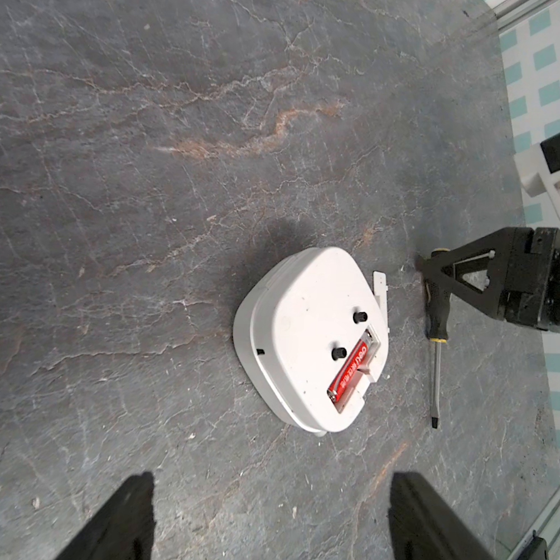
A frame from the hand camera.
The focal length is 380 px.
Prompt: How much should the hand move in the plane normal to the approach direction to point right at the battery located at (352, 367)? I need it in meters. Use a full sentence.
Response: Aligning the claw with the battery located at (352, 367) in gripper coordinates takes 0.052 m to the right and 0.056 m down.

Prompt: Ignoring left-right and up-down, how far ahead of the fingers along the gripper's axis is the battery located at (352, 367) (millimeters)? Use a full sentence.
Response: For the fingertips to be even with the battery located at (352, 367), the arm must advance 120 mm.

